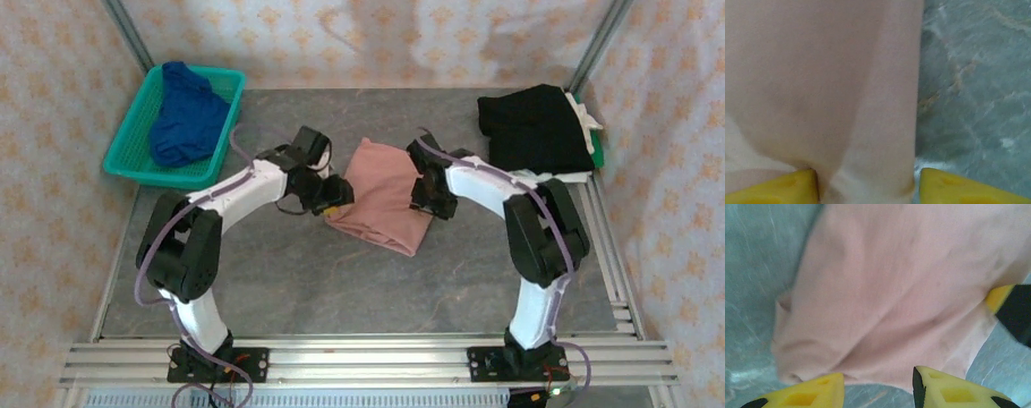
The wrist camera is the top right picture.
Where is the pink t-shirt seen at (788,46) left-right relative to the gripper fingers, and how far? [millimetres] Estimate: 31 mm left.
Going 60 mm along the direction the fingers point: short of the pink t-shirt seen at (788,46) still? no
